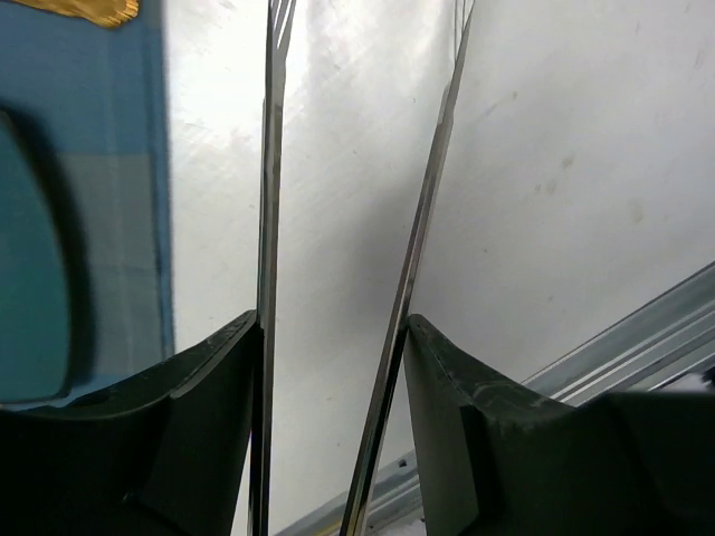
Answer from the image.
Is the separation between pixel (344, 94) and the camera under 12 centimetres? Format: JSON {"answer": false}
depth from camera for pixel (342, 145)
Answer in centimeters. Format: JSON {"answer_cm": 24}
Determine whether pixel (508, 212) is positioned at a distance of less than 10 centimetres from the camera. Format: JSON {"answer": false}
What's the depth to pixel (590, 182) (centimeters)? Format: JSON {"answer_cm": 24}
